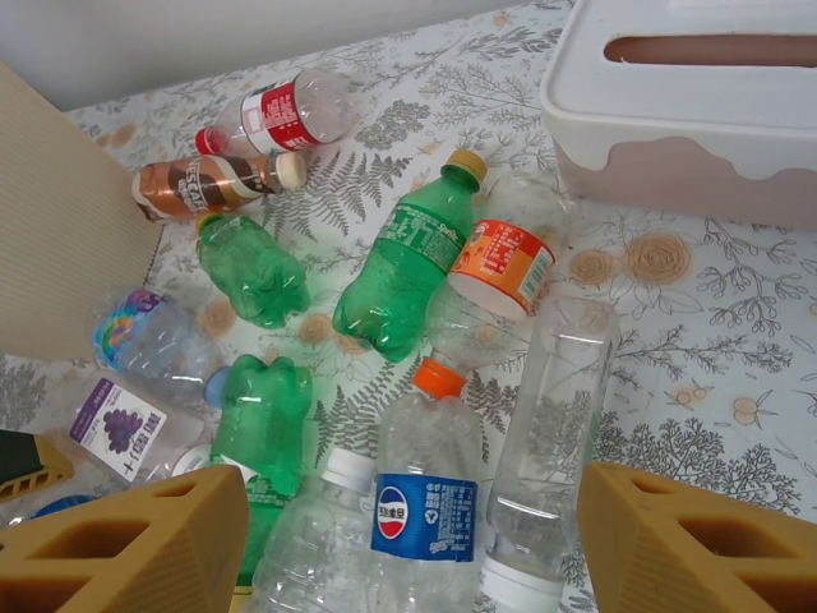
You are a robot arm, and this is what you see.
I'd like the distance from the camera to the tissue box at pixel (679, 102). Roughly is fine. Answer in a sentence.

The depth is 27 cm.

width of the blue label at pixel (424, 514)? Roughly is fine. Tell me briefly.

Approximately 6 cm.

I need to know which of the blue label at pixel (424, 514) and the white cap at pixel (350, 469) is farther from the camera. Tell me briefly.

Looks like the white cap.

